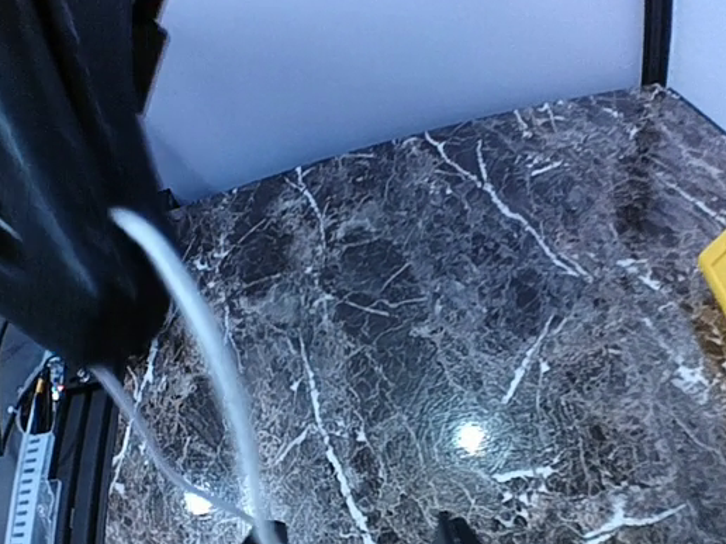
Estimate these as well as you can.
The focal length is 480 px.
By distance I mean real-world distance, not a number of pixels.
**Tell me the distance between the point at (685, 28) and the point at (657, 305).**
438 mm

**Tell me the distance between the point at (169, 364) and the point at (346, 502).**
215 mm

**Tell me the distance between the point at (607, 222) and the point at (435, 312).**
185 mm

**Estimate the camera's range to the point at (435, 312).**
382 mm

**Please tell me the depth of the point at (685, 28) as seen from the camera.**
492 mm

**how much further back is the point at (211, 276) compared to the point at (169, 364)**
71 mm

**depth from camera for the point at (657, 305)**
332 mm

